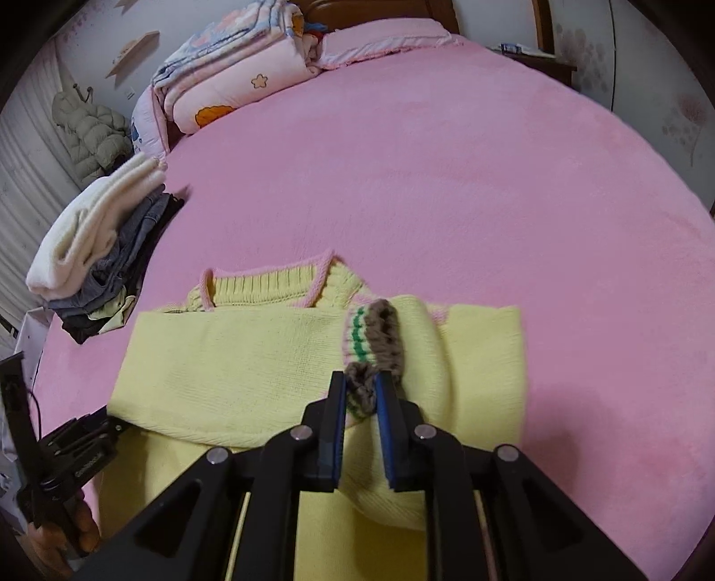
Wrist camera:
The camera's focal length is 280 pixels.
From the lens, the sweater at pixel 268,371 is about 15.9 centimetres away.
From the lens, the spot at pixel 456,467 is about 6.0 centimetres away.
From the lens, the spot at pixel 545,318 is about 13.2 centimetres away.
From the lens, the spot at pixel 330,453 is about 7.0 centimetres away.
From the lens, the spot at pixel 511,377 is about 11.8 centimetres away.
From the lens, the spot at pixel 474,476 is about 6.2 centimetres away.
